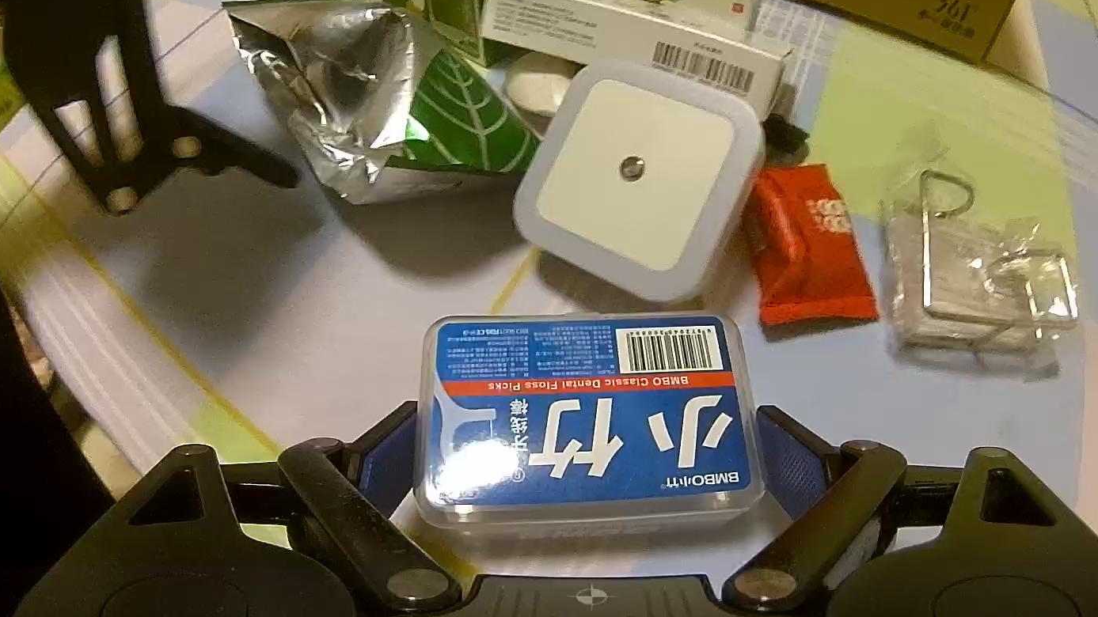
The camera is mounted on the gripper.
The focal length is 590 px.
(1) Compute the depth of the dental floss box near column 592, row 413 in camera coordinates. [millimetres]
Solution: Estimated at 119 mm.
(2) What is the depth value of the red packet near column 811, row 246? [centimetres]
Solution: About 18.7 cm from the camera.
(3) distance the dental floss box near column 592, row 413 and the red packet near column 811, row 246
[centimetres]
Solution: Looks like 10.6 cm.
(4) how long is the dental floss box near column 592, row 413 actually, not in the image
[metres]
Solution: It comes to about 0.070 m.
